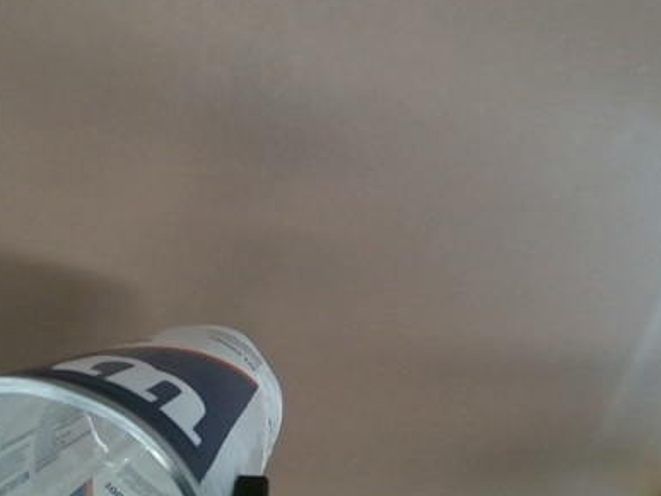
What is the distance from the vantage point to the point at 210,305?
395mm

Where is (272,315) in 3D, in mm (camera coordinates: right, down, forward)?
(-38, 43, 422)

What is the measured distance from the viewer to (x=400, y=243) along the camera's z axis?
458mm

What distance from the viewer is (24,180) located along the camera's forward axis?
31.1cm

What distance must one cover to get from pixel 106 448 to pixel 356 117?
252mm

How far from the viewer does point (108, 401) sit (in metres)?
0.13

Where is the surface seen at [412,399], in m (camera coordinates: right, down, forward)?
(0.064, 0.120, 0.527)

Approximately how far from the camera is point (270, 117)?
37.2 centimetres

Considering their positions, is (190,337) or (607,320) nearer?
(190,337)

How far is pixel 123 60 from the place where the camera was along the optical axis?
317 millimetres

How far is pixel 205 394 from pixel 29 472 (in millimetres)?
71

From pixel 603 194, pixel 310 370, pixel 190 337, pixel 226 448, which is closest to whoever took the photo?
pixel 226 448

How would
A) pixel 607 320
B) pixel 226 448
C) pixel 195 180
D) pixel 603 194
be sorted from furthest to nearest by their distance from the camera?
pixel 607 320, pixel 603 194, pixel 195 180, pixel 226 448

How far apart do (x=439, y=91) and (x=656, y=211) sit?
28.6cm

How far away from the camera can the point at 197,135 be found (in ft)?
1.15

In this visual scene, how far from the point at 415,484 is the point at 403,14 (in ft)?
1.26

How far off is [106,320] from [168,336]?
0.17 metres

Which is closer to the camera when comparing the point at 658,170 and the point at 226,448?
the point at 226,448

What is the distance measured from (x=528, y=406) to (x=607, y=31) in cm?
32.1

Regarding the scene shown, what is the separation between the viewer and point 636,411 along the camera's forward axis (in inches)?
28.64

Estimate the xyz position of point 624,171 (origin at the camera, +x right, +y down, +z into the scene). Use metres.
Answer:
(0.235, -0.060, 0.561)

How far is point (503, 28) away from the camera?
43.8cm

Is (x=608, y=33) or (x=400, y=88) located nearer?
(x=400, y=88)
